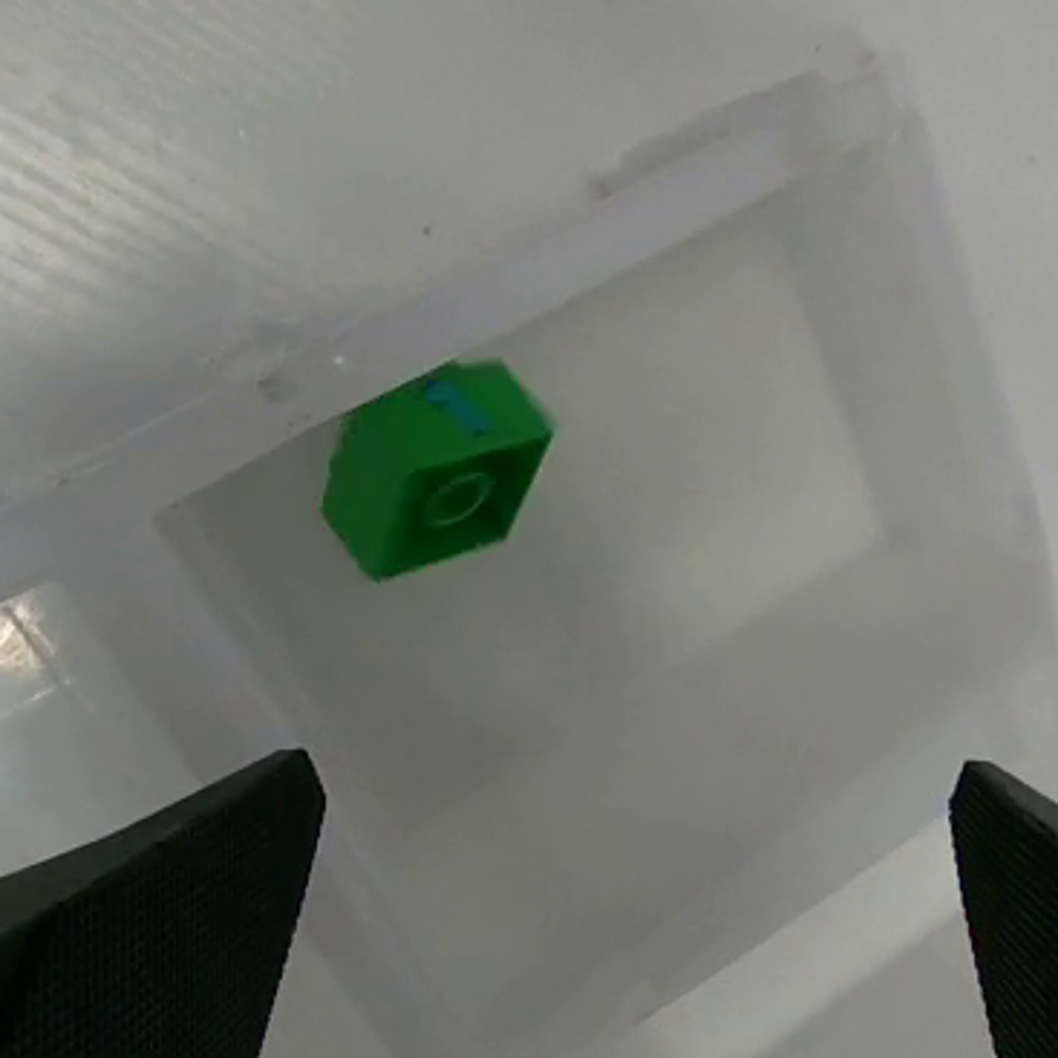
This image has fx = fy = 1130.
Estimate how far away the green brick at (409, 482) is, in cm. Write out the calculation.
Real size ≈ 5.0 cm
Edge pixels: (327, 524), (546, 414)
Size in the image = √((546 - 327)² + (524 - 414)²) = 245 px
Distance = focal length × real size / size in the image = 1130 × 5.0 / 245 = 23.1 cm
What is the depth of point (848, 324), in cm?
26.4
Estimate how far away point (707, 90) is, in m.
0.25
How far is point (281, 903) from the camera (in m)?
0.14
